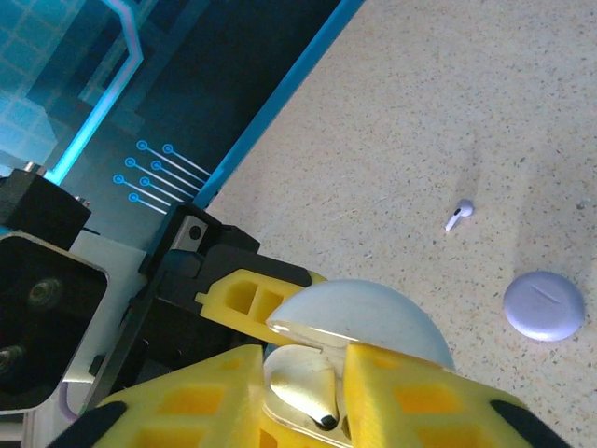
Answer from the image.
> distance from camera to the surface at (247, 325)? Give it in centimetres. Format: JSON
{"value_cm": 11.5}
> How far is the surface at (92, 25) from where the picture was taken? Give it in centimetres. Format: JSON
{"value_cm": 51.6}
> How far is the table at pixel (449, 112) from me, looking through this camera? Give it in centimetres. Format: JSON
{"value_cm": 39.6}
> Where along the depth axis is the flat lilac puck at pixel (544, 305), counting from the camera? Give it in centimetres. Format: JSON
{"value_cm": 25.2}
